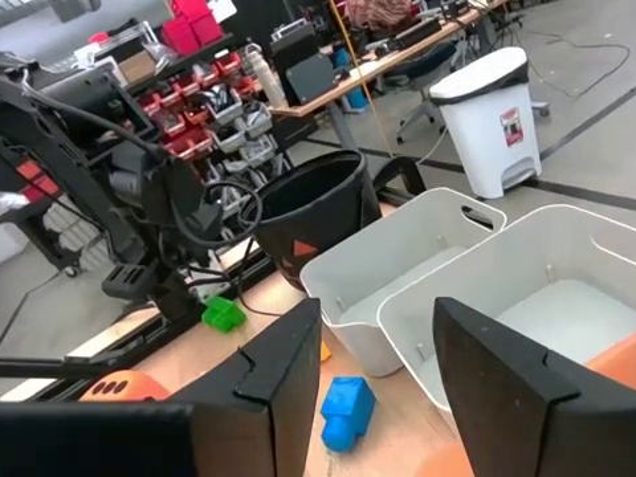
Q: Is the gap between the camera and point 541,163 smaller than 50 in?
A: No.
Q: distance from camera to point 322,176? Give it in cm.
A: Roughly 63.1 cm.
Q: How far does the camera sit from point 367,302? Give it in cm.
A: Roughly 50.8 cm.
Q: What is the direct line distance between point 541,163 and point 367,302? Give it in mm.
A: Roughly 2131 mm.
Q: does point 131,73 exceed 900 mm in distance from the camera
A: Yes.
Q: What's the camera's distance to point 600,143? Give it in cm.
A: Roughly 213.3 cm.
